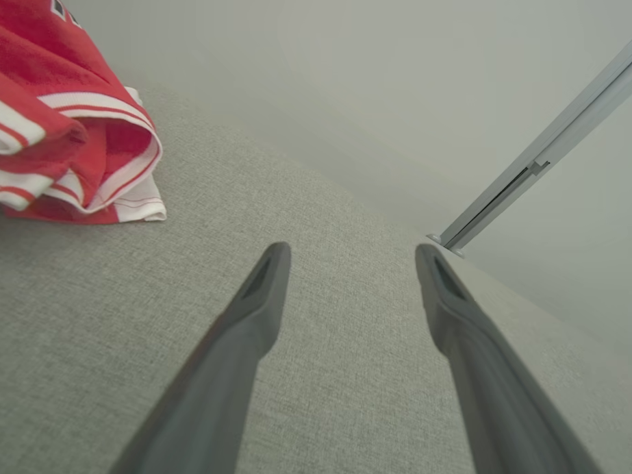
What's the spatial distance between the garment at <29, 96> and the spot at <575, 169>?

77.2 cm

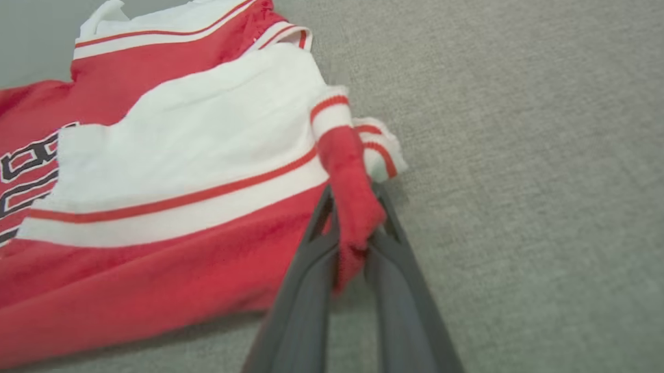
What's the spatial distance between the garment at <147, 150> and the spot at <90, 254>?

5.1 cm

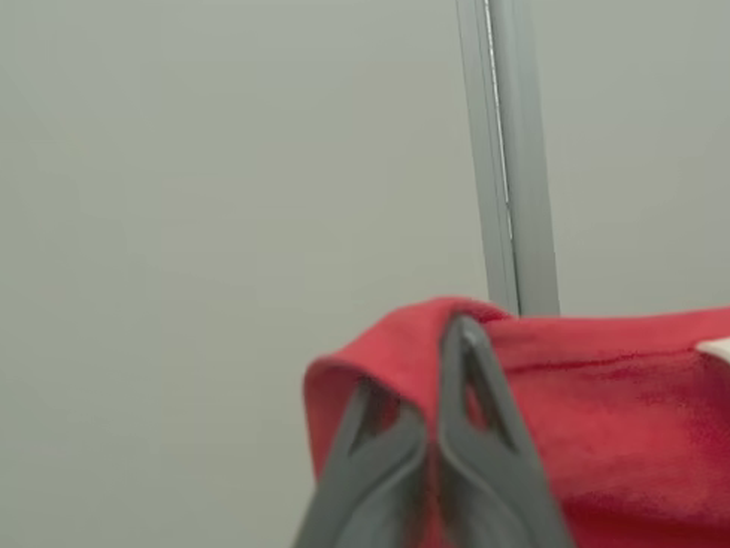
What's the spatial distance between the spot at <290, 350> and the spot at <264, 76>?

23.0 cm

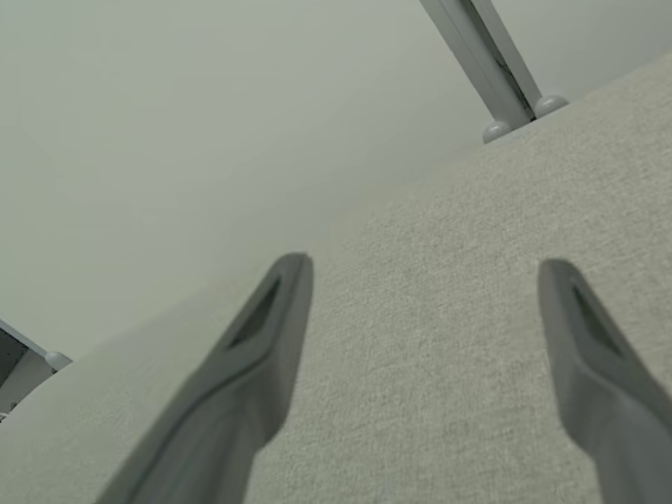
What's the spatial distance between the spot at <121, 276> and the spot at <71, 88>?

33.3 cm

